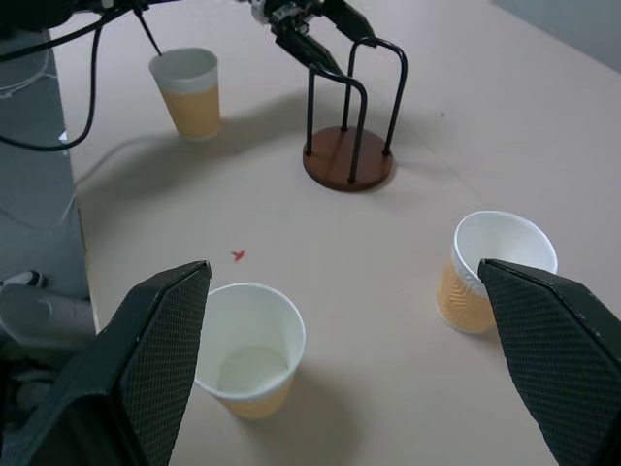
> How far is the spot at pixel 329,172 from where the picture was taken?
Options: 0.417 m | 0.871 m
0.417 m
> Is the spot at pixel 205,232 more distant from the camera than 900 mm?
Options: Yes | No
No
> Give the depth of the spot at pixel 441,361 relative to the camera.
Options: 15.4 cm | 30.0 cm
30.0 cm
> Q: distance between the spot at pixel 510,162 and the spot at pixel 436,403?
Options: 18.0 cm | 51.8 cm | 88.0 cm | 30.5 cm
30.5 cm
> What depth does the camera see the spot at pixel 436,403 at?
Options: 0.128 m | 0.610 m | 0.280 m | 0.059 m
0.280 m
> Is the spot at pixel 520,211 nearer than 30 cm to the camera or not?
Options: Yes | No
No
